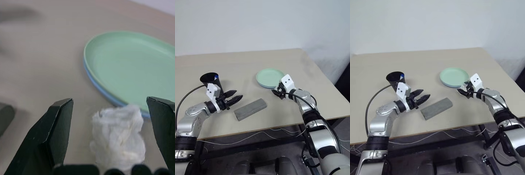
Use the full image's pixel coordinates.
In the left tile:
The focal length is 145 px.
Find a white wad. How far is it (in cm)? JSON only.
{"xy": [119, 136], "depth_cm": 11.4}
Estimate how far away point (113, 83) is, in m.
0.207
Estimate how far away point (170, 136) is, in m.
0.073
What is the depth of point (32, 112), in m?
0.157
